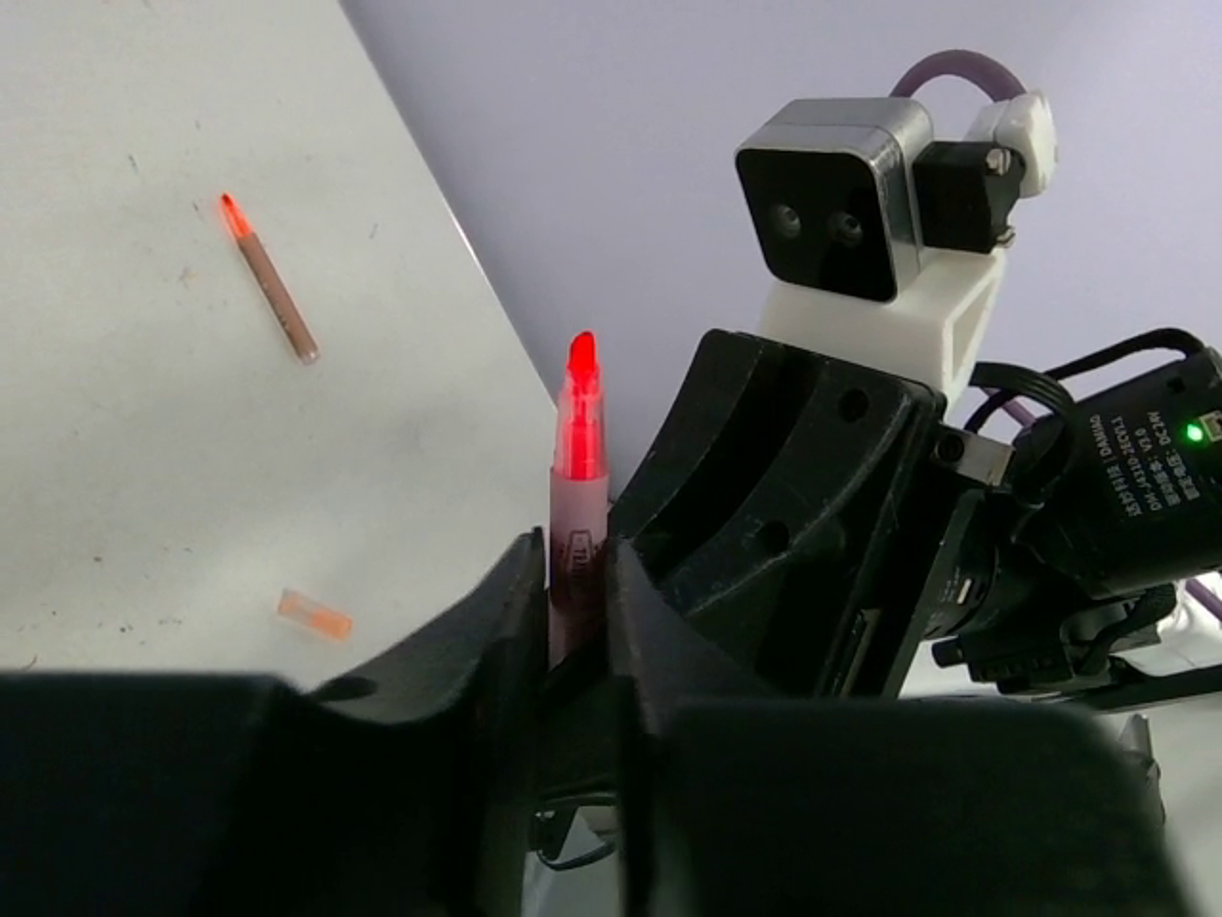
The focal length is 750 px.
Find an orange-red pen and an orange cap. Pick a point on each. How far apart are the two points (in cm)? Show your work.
Orange-red pen: at (268, 283), depth ~ 44.1 cm
Orange cap: at (316, 614), depth ~ 40.1 cm
Gap across the image ~ 19.3 cm
Depth gap = 44.1 - 40.1 = 4.0 cm
Distance = sqrt(gap across the image**2 + depth gap**2) = sqrt(19.3**2 + 4.0**2) = 19.7 cm
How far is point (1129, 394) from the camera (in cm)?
20.0
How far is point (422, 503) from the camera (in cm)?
50.6
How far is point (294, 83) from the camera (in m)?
0.529
